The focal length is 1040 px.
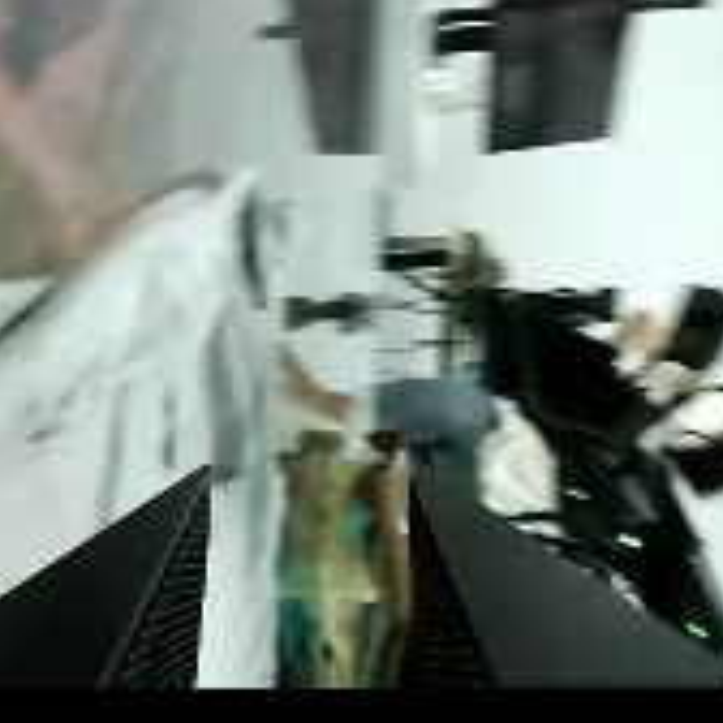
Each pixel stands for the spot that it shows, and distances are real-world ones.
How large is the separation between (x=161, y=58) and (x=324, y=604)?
62.3cm

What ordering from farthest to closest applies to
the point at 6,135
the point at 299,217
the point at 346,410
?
the point at 346,410, the point at 299,217, the point at 6,135

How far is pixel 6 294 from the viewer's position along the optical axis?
35.0cm

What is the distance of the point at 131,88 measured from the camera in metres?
0.46

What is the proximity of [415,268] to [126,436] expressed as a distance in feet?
8.40

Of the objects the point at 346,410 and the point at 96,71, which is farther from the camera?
the point at 346,410

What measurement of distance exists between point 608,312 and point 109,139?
2.29m

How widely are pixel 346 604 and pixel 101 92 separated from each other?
669 millimetres

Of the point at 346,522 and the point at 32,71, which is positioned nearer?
the point at 32,71

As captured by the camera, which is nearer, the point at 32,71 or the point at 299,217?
the point at 32,71

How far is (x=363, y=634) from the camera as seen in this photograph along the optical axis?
3.312 feet

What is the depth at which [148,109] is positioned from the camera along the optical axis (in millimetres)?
484

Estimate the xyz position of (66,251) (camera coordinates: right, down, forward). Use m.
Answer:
(-0.116, -0.043, 0.400)

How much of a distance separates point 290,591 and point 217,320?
16.31 inches

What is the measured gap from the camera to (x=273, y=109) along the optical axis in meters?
0.74

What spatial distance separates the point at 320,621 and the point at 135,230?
0.61m

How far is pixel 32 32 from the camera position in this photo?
364 millimetres

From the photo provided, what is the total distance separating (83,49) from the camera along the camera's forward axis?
1.338 ft

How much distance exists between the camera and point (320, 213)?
93.0cm

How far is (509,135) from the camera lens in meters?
2.85

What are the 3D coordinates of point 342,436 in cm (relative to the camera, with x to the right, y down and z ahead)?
(-2.1, 8.1, 111.1)

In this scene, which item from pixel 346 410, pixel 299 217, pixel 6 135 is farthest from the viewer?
pixel 346 410

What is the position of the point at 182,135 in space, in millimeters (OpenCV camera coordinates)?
(-94, -119, 537)
